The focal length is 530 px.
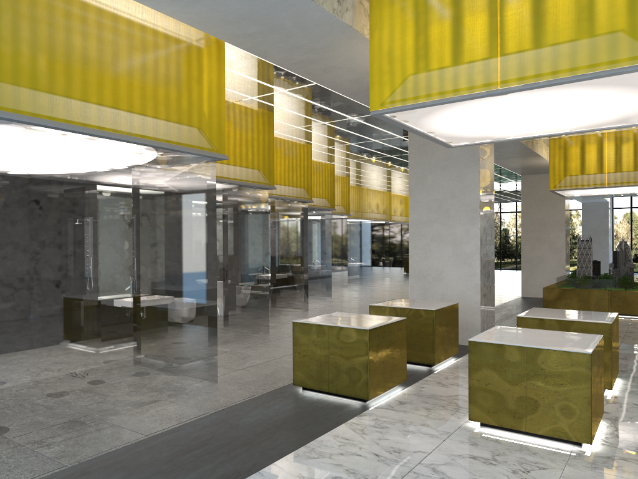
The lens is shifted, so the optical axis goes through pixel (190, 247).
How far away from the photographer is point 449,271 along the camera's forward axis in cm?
1272

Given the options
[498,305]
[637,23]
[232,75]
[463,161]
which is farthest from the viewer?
[498,305]

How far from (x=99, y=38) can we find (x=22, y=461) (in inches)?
211

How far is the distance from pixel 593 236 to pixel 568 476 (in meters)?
43.4

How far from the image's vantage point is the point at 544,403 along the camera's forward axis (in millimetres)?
6351

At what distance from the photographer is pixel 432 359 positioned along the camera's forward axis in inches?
396

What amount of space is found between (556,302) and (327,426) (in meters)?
15.4

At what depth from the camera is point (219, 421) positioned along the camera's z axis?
722 cm

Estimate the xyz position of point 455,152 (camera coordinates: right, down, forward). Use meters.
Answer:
(6.31, -2.25, 12.60)

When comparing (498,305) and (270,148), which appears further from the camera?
(498,305)

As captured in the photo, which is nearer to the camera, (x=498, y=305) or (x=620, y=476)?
(x=620, y=476)

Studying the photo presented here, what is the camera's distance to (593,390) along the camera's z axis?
244 inches

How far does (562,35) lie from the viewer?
18.7 feet

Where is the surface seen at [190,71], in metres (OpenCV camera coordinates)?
(0.02, -2.81, 8.49)

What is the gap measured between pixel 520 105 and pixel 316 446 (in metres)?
5.00

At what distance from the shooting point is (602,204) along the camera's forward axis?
39.4 meters

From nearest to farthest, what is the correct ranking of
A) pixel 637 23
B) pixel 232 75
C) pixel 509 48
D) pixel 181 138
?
pixel 637 23 → pixel 509 48 → pixel 181 138 → pixel 232 75

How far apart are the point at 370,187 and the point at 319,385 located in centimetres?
2738

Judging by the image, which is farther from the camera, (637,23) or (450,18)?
(450,18)

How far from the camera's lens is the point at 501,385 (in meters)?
6.65

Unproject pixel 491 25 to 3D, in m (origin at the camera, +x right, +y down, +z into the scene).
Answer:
(3.51, -2.56, 6.16)

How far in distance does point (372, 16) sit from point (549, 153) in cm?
1454

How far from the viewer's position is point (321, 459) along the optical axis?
19.5 ft
